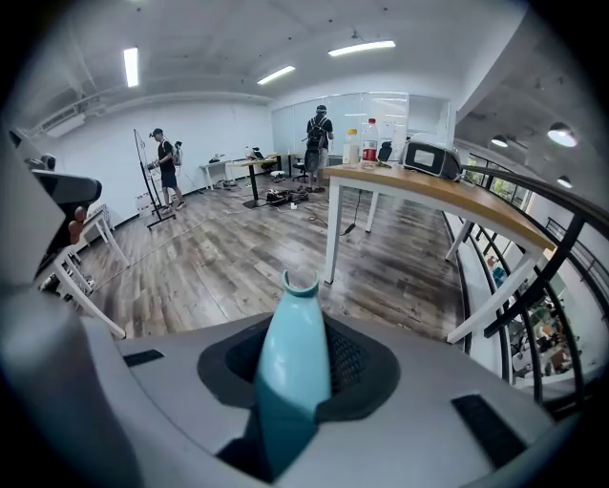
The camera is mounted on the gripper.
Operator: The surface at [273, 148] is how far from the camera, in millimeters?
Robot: 4827 mm from the camera.
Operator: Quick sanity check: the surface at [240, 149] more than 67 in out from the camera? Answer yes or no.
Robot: yes
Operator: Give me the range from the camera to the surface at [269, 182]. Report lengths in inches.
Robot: The camera is 150.9 in from the surface at [269, 182].
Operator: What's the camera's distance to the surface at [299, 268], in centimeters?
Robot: Maybe 116.4 cm.
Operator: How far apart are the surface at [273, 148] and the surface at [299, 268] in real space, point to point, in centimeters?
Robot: Best guess: 541.2 cm.
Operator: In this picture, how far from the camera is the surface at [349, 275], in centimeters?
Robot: I'd estimate 108.6 cm.
